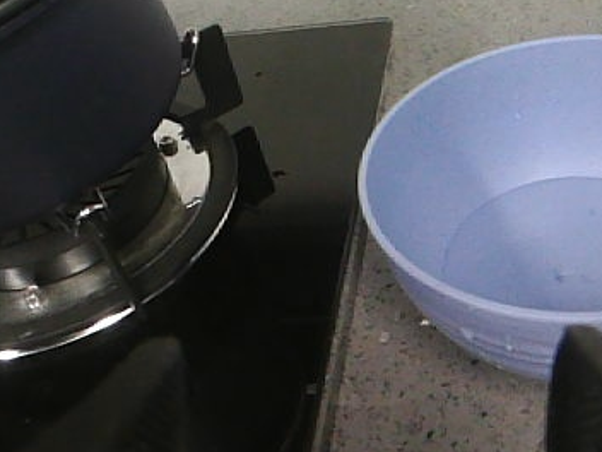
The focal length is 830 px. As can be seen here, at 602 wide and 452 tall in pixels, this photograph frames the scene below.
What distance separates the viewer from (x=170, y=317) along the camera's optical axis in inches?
14.51

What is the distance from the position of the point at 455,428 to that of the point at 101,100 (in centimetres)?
18.0

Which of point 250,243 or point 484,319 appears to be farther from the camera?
point 250,243

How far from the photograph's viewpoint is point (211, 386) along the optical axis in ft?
1.102

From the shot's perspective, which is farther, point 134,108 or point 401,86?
point 401,86

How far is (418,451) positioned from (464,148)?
4.91 inches

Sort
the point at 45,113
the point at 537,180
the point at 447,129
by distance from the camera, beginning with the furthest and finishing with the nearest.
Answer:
1. the point at 537,180
2. the point at 447,129
3. the point at 45,113

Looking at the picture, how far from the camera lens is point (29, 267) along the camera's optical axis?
1.244 feet

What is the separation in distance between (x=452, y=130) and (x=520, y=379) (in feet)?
0.337

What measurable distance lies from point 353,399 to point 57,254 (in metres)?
0.147

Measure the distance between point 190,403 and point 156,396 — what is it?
23.8 centimetres

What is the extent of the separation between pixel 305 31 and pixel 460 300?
0.321 m

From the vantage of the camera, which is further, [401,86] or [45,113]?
[401,86]

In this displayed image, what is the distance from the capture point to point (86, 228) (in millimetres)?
348

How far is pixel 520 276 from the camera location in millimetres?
333

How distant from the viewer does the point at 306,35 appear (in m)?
0.523

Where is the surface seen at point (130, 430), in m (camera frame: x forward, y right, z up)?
(0.093, -0.018, -0.021)

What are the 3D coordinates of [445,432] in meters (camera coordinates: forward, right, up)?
(0.299, 0.051, -0.073)

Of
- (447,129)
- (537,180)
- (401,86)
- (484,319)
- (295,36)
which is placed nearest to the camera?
(484,319)

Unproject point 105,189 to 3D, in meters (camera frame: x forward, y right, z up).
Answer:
(0.364, -0.082, 0.016)

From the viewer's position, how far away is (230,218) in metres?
0.409

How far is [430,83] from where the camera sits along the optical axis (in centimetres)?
32.8

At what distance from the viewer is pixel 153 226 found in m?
0.397
